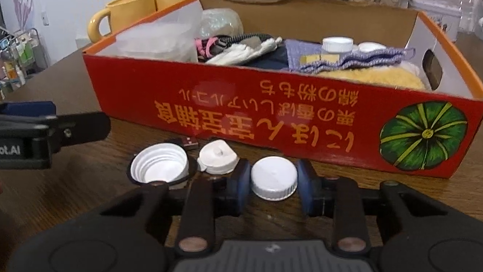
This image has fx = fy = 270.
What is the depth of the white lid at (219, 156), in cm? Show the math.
True size ≈ 2.5 cm
Edges: (204, 171), (230, 147)
Size in pixels = √((230 - 204)² + (171 - 147)²) = 35 px
Depth = focal length × true size / size in pixels = 270 × 2.5 / 35 = 19.3 cm
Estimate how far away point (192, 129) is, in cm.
20.5
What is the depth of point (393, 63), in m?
0.20
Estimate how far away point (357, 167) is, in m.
0.18
